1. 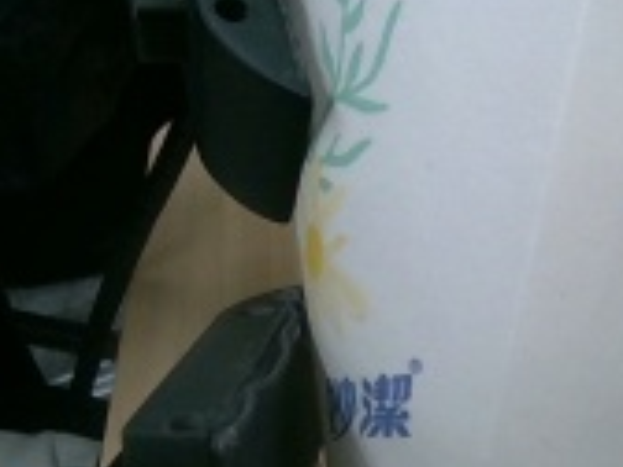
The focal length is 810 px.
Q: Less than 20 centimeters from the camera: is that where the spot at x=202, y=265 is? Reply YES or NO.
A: NO
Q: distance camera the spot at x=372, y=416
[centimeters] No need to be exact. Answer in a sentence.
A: Measured from the camera, the spot at x=372, y=416 is 8 centimeters away.
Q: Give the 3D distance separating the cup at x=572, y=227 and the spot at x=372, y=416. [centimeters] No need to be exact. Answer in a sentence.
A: The 3D distance between the cup at x=572, y=227 and the spot at x=372, y=416 comes to 3 centimeters.
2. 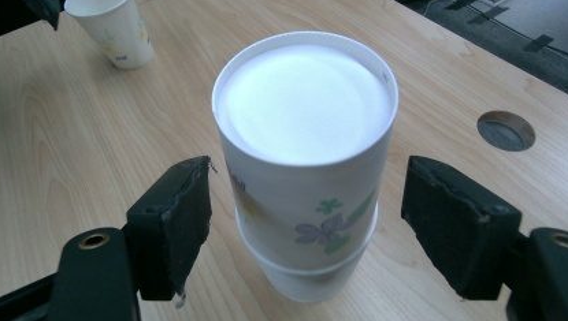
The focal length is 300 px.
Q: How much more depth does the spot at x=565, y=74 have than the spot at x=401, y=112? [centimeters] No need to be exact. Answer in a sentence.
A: The depth gap between the spot at x=401, y=112 and the farther spot at x=565, y=74 is 80 centimeters.
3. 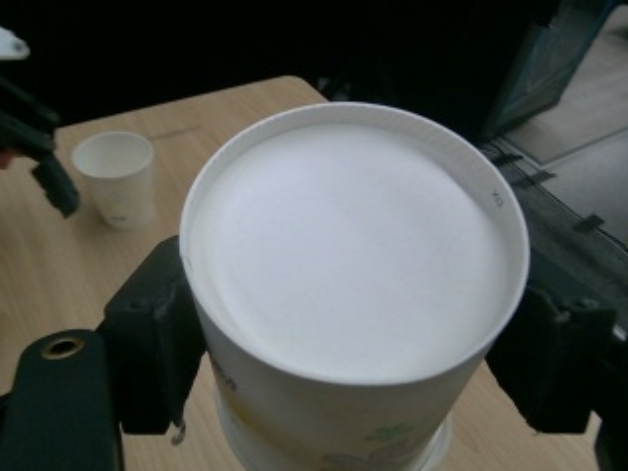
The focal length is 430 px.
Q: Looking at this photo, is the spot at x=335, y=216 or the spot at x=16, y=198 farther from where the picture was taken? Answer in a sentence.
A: Seen from the camera, of the spot at x=335, y=216 and the spot at x=16, y=198 the further one is the spot at x=16, y=198.
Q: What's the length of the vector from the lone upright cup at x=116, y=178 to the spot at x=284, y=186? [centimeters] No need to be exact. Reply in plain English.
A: Straight-line distance, the lone upright cup at x=116, y=178 to the spot at x=284, y=186: 36 centimeters.
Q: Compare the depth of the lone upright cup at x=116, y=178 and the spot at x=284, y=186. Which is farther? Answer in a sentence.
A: Measured from the camera, the farther of the lone upright cup at x=116, y=178 and the spot at x=284, y=186 is the lone upright cup at x=116, y=178.
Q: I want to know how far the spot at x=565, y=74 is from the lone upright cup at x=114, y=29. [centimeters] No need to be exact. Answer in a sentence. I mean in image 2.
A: Measured point to point, the spot at x=565, y=74 and the lone upright cup at x=114, y=29 are 147 centimeters apart.
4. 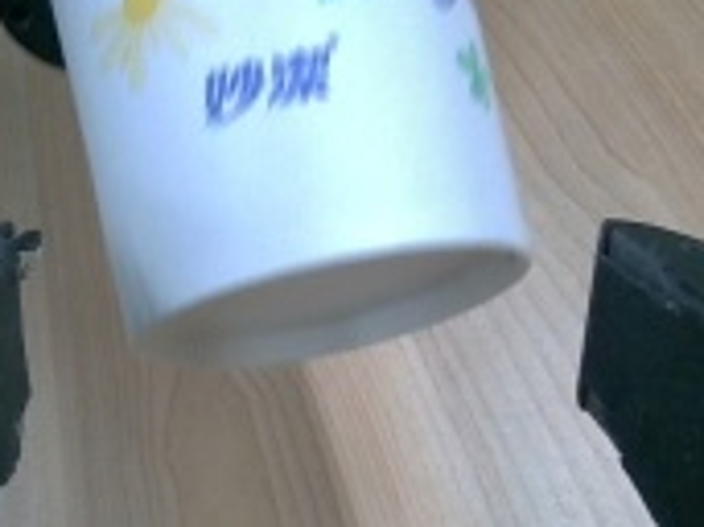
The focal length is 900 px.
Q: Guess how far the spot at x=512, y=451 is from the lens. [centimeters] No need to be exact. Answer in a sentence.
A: Measured from the camera, the spot at x=512, y=451 is 21 centimeters away.
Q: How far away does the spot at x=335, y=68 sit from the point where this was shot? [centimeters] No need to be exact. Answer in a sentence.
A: Seen from the camera, the spot at x=335, y=68 lies at a depth of 10 centimeters.
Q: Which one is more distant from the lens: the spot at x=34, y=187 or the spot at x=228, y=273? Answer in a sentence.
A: Comparing the spot at x=34, y=187 with the spot at x=228, y=273, the object at greater depth is the spot at x=34, y=187.
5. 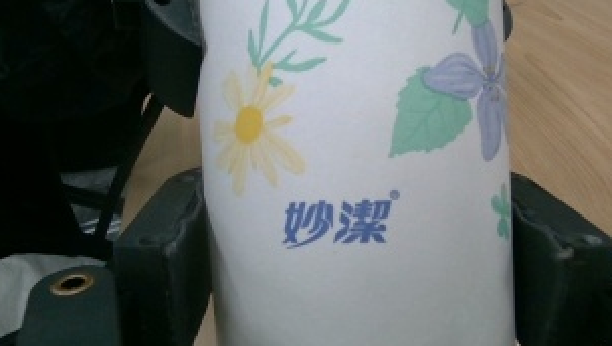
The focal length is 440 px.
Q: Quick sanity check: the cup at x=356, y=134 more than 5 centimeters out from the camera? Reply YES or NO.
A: YES
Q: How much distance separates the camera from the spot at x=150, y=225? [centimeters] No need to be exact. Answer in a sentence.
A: The camera sees the spot at x=150, y=225 at a depth of 8 centimeters.
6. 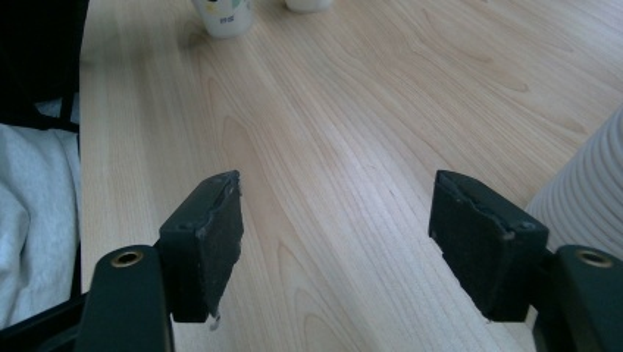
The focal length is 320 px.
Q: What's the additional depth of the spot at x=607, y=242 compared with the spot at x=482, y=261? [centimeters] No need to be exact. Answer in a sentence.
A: The extra depth of the spot at x=607, y=242 over the spot at x=482, y=261 is 6 centimeters.
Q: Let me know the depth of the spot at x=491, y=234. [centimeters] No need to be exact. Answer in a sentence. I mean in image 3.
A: Seen from the camera, the spot at x=491, y=234 lies at a depth of 8 centimeters.
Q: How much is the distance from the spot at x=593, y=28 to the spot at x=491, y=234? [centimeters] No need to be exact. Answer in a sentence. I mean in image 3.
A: In the real scene, the spot at x=593, y=28 and the spot at x=491, y=234 are separated by 208 centimeters, point to point.
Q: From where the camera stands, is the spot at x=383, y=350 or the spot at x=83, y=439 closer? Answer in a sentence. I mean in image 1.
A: Of the spot at x=383, y=350 and the spot at x=83, y=439, the one in front from the camera's view is the spot at x=383, y=350.
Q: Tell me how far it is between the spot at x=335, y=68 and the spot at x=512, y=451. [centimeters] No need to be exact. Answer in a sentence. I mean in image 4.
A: The spot at x=335, y=68 and the spot at x=512, y=451 sit about 13 centimeters from each other.
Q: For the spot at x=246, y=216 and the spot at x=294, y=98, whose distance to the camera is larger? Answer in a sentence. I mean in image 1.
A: Comparing how far the spot at x=246, y=216 and the spot at x=294, y=98 are from the camera, the farther is the spot at x=246, y=216.
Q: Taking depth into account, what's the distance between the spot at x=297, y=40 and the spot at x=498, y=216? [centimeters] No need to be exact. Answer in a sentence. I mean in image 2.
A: The actual distance between the spot at x=297, y=40 and the spot at x=498, y=216 is close to 9 centimeters.
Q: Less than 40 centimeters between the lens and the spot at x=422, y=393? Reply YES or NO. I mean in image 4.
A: YES
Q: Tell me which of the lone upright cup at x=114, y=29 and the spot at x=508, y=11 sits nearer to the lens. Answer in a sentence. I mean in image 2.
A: Weighing the lone upright cup at x=114, y=29 against the spot at x=508, y=11 for camera distance, the nearer is the lone upright cup at x=114, y=29.
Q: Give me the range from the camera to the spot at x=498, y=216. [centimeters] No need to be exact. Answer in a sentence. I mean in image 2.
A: The z-distance from the camera to the spot at x=498, y=216 is 6 centimeters.
